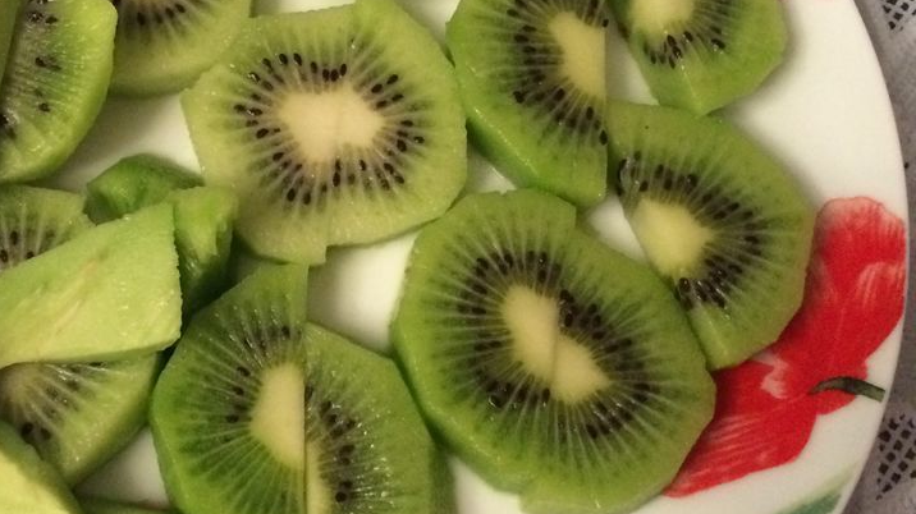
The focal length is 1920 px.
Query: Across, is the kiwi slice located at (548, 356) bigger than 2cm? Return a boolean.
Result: true
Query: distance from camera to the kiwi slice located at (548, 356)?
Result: approximately 0.317m
